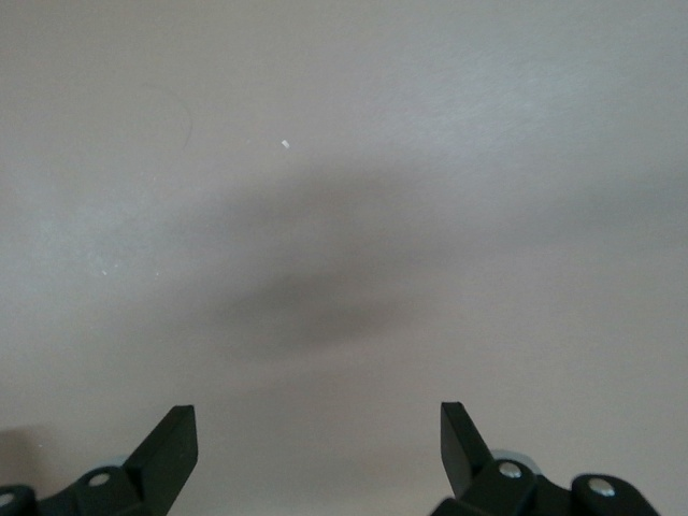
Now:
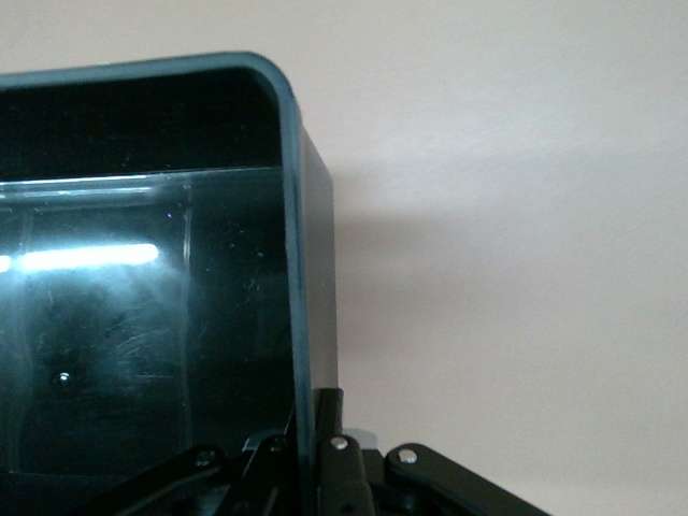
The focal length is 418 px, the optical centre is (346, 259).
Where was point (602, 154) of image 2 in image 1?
out of view
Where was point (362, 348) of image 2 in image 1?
[618, 366]
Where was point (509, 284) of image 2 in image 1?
out of view
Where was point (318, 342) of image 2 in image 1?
moved
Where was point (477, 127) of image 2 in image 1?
out of view
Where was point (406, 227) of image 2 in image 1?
[653, 235]
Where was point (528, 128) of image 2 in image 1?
out of view
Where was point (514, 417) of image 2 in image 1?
out of view
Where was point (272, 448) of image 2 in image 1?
on the gripper
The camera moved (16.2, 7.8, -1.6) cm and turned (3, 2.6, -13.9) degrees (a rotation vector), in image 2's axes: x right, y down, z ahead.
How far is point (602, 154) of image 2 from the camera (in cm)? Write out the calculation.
In image 1: out of view, so can't triangulate
Depth ≈ 30.4 cm
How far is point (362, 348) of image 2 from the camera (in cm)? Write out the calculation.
In image 1: (618, 366)
Lens distortion: small
With the camera's turn undone = (618, 366) rotated by (-3, -2.6, 13.9) degrees = (561, 446)
Shift in x = 561 - 362 = 199 px
Pixels from centre = 561 - 346 = 215 px
Depth = (focal length × move right - pixels from centre × move ahead) / shift = (418 × 16.2 - 215 × (-1.6)) / 199 = (6771.6 - (-344)) / 199 = 7115.6 / 199 = 35.8 cm
